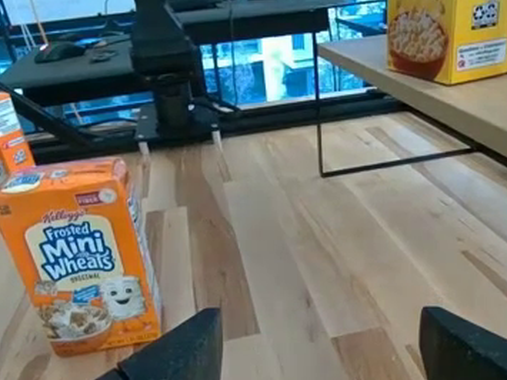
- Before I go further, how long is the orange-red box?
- 128 millimetres
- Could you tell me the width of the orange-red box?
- 77 millimetres
